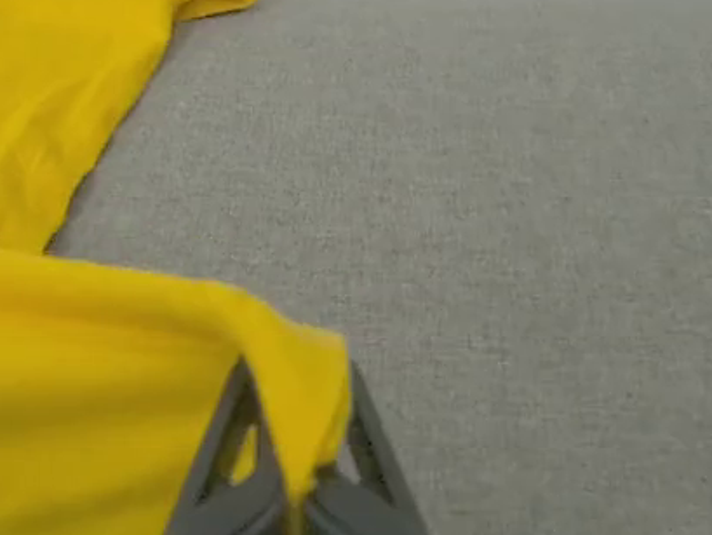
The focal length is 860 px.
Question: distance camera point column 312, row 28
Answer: 35.9 cm

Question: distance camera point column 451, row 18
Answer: 37.0 cm

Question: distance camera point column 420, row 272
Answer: 25.6 cm

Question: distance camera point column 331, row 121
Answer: 30.8 cm

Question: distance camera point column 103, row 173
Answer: 28.3 cm

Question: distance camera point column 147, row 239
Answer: 26.1 cm

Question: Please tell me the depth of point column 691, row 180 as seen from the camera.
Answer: 29.4 cm

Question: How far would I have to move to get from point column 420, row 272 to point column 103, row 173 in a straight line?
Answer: 11.1 cm

